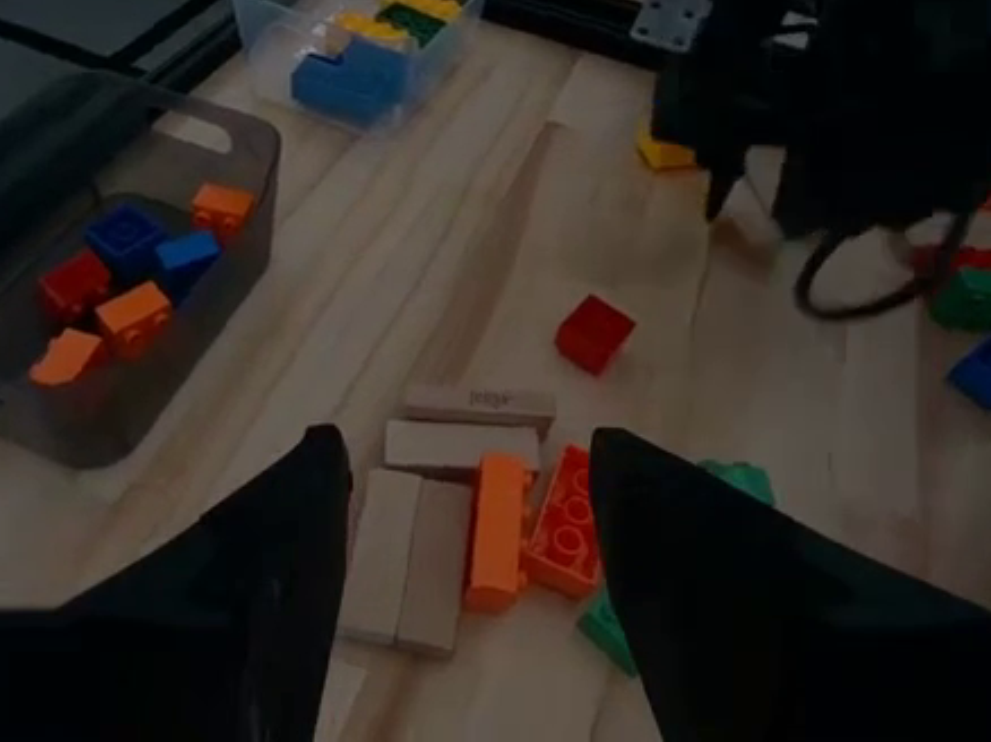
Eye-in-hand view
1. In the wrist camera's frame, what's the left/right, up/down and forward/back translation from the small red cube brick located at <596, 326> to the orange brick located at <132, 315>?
left by 0.240 m; up by 0.005 m; back by 0.041 m
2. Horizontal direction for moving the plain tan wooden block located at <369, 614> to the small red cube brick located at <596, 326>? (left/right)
right
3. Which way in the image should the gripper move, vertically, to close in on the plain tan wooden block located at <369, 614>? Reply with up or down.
down
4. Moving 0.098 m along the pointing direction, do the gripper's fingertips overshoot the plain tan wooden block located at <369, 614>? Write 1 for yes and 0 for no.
0
